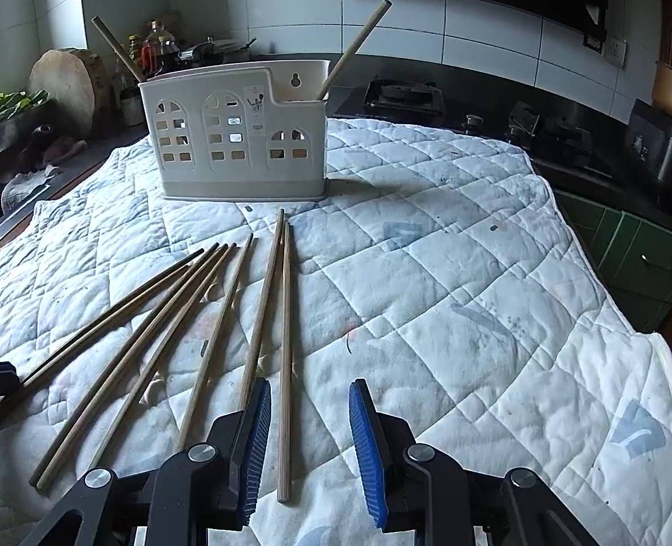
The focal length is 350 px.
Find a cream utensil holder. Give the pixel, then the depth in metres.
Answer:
(240,144), 0.319 metres

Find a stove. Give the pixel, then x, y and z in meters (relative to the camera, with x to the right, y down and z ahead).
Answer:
[398,91], at (0.166, -0.466, 0.795)

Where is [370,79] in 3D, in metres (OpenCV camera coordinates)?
(0.125, -0.643, 1.019)

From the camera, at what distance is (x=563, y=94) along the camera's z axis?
0.890 metres

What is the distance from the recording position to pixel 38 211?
0.353 meters

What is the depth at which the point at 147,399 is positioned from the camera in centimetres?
17.5

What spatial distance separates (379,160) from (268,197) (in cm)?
18.3

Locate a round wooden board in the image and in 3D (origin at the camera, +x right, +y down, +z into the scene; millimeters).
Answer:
(66, 83), at (-666, -513, 584)

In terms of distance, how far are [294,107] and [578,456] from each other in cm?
35.2

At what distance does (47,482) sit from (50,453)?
2.0 cm

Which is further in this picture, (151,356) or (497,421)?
(151,356)

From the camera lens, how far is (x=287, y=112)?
0.300 metres

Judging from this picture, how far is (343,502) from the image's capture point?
140mm

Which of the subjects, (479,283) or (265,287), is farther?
(479,283)

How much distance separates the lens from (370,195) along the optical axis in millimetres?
375

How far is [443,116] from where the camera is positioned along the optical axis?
79.5cm

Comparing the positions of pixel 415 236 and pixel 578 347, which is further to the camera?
pixel 415 236

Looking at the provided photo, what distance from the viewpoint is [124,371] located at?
0.186 meters

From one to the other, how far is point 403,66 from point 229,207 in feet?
3.071

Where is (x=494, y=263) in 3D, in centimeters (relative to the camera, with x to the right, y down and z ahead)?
(14.3, -1.1, 29.0)
